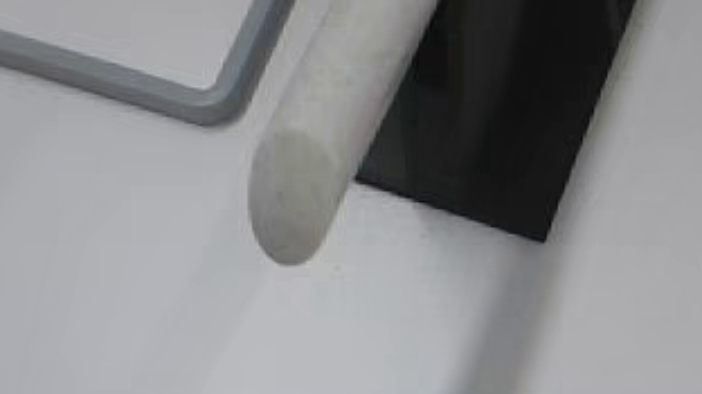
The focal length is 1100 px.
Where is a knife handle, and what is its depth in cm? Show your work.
Location: (372, 28)
Opposite edges: (330, 8), (415, 49)
Size in the image = sqrt((415 - 330)^2 + (49 - 8)^2) = 94 px
Actual size ≈ 1.9 cm
Distance from the camera = focal length * actual size / size in the image = 1100 * 1.9 / 94 = 22.2 cm
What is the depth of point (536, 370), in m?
0.35
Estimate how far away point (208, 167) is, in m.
0.38
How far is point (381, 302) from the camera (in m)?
0.36
